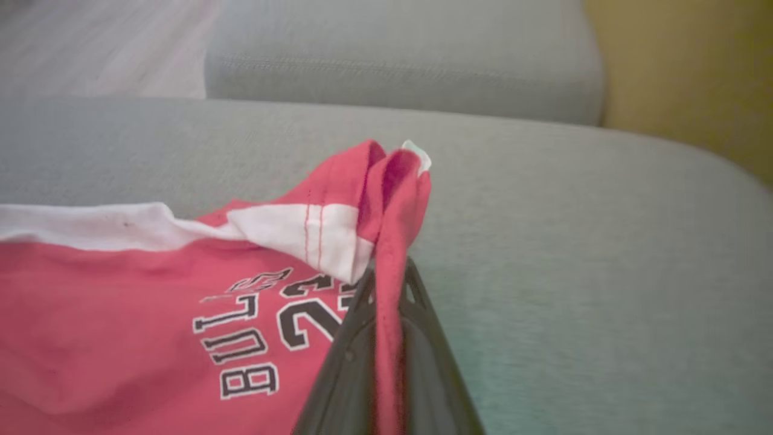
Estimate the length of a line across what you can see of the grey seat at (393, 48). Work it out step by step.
Physical span ≈ 51.4 cm
Edge pixels: (213, 36), (600, 63)
Apparent span = √((600 - 213)² + (63 - 36)²) = 388 px
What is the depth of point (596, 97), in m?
0.38
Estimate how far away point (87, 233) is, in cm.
16.6
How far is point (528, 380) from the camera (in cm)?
15.3
